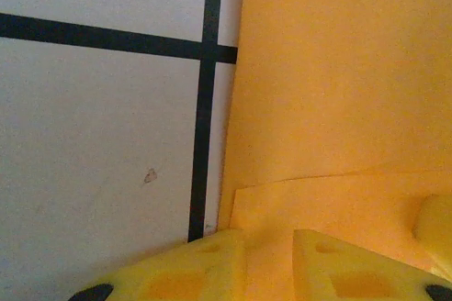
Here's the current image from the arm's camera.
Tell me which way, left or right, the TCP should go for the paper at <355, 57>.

The paper at <355, 57>? right.

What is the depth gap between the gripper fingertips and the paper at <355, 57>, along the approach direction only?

39 mm or so.

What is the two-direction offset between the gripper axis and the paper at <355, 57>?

Shift 27 mm right and 38 mm up.

